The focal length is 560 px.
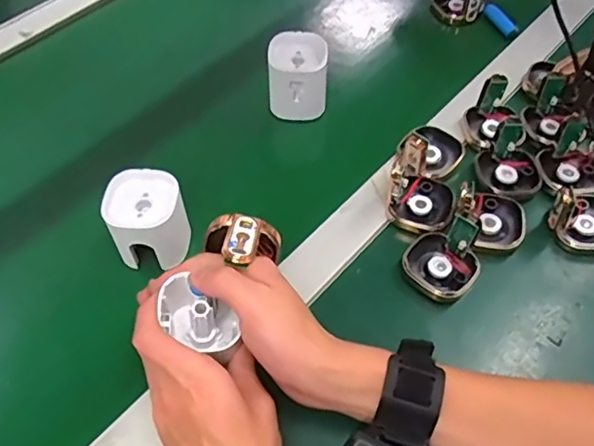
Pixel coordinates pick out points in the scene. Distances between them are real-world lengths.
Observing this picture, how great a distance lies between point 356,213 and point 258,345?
182mm

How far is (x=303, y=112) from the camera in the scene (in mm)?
547

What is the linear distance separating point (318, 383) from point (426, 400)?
0.064 metres

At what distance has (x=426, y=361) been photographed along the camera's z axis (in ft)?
1.126

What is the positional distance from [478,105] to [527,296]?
0.646 ft

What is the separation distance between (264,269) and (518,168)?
272 millimetres

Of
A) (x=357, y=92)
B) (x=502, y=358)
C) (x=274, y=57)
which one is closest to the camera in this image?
(x=502, y=358)

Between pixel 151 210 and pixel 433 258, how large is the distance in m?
0.223

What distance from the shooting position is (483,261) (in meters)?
0.455

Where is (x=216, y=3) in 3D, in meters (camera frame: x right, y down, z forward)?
(-0.121, -0.330, 0.851)

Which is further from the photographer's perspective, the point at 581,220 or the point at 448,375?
the point at 581,220

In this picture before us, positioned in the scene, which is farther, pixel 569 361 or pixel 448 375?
pixel 569 361

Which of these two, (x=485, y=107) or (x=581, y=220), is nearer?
(x=581, y=220)

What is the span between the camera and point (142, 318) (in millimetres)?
343

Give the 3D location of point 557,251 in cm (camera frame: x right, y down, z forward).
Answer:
(21.6, 2.4, 46.7)

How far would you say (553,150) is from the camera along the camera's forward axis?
0.514 metres

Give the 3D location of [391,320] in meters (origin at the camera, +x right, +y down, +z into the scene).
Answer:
(0.072, 0.074, 0.429)

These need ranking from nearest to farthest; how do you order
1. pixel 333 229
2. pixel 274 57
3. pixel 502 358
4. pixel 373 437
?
1. pixel 373 437
2. pixel 502 358
3. pixel 333 229
4. pixel 274 57

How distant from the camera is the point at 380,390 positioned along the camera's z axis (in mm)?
334

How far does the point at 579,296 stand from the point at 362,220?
180 mm

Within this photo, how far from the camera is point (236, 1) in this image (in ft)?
2.754

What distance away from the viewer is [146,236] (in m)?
0.429

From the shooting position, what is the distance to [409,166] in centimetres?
49.8
